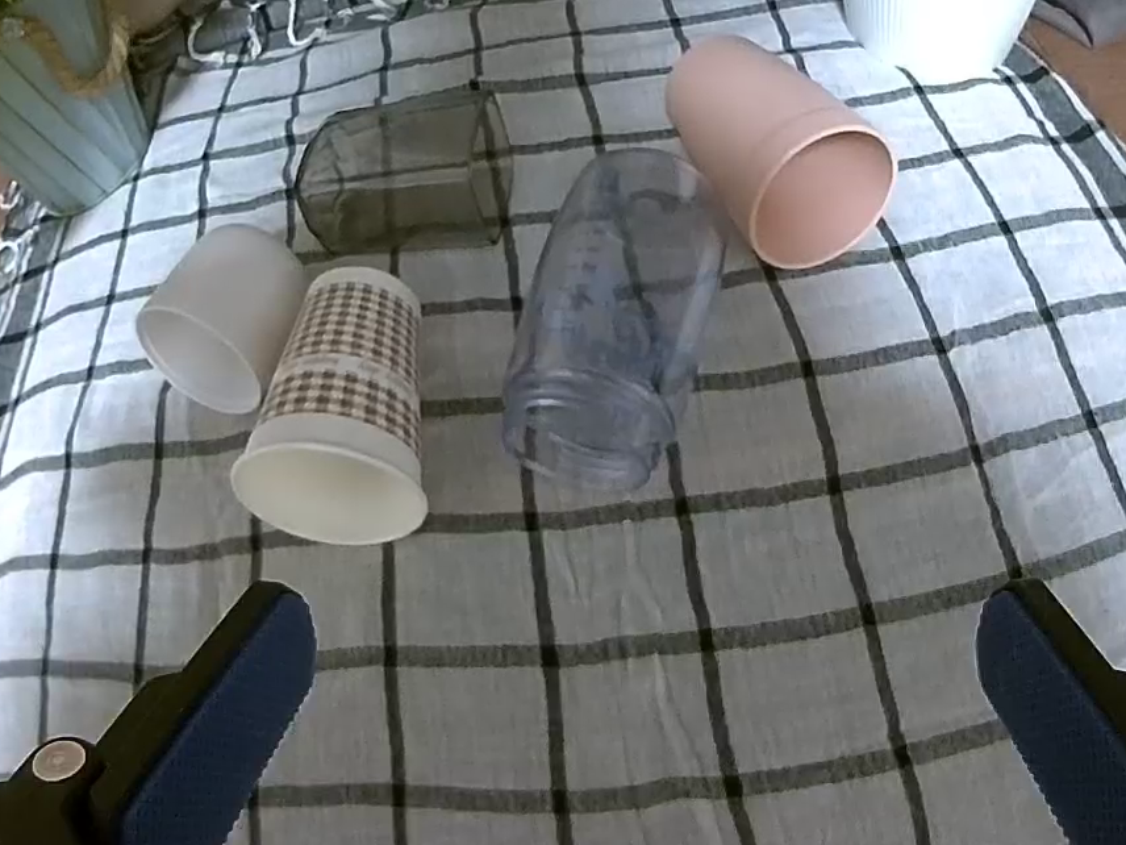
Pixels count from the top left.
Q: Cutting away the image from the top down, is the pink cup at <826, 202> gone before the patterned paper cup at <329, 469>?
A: yes
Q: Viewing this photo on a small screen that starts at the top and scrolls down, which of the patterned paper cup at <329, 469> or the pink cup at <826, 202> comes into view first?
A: the pink cup
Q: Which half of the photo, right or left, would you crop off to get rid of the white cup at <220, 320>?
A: left
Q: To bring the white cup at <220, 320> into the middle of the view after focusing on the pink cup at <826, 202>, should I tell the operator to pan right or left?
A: left
